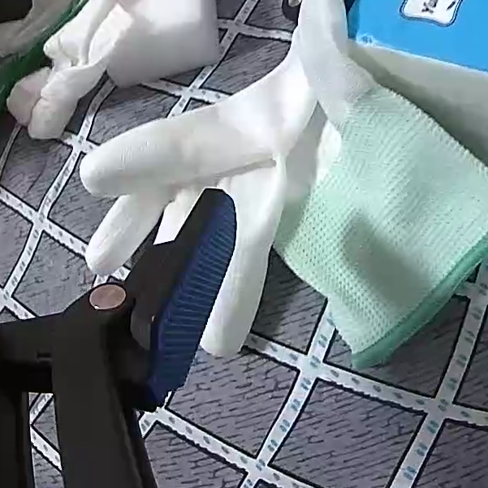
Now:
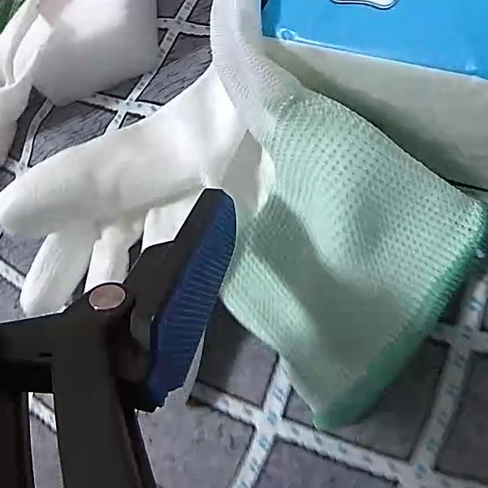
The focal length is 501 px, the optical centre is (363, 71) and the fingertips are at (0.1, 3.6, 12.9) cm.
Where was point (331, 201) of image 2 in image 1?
[386, 177]
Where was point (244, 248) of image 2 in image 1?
[308, 210]
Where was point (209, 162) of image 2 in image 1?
[278, 141]
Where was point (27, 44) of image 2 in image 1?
[105, 30]
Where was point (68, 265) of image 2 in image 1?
[137, 225]
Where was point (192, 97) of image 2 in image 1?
[266, 87]
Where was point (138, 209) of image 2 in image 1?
[212, 176]
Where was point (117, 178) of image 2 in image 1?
[197, 148]
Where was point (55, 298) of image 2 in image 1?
[120, 255]
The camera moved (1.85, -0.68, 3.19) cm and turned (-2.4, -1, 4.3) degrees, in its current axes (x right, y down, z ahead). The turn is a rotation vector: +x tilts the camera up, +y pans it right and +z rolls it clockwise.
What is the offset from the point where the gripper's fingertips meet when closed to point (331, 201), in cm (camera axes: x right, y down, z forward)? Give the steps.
Match in image 1: (386, 177)
Lens distortion: small
Without the rotation = (386, 177) rotated by (2.4, 1, -4.3) degrees = (402, 153)
Disparity in x = 402 - 331 = 71 px
Pixels from centre = 402 - 363 = 39 px
Depth = (focal length * move right - pixels from centre * move ahead) / disparity = (501 * 1.85 - 39 * 3.19) / 71 = (926.85 - 124.41) / 71 = 802.44 / 71 = 11.3 cm
Right of the camera = (x - centre x) * depth / focal length = (331 - 363) * 11.3 / 501 = -0.7 cm
Down from the camera = (y - centre y) * depth / focal length = (201 - 71) * 11.3 / 501 = 2.9 cm
Offset = (right, down, depth) - fingertips = (-0.7, 2.9, 11.3) - (0.1, 3.6, 12.9) = (-0.8, -0.7, -1.6) cm
Between the fingers? maybe
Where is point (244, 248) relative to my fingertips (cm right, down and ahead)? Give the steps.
Match in image 1: (308, 210)
Lens distortion: large, but it mostly cancels out here
Without the rotation = (308, 210) rotated by (2.4, 1, -4.3) degrees = (327, 191)
Disparity in x = 327 - 244 = 83 px
Pixels from centre = 327 - 363 = -36 px
Depth = (focal length * move right - pixels from centre * move ahead) / disparity = (501 * 1.85 - (-36) * 3.19) / 83 = (926.85 - (-114.84)) / 83 = 1041.69 / 83 = 12.6 cm
Right of the camera: about -3.2 cm
Down from the camera: about 4.7 cm
Offset = (right, down, depth) - fingertips = (-3.2, 4.7, 12.6) - (0.1, 3.6, 12.9) = (-3.3, 1.1, -0.3) cm
Between the fingers? maybe
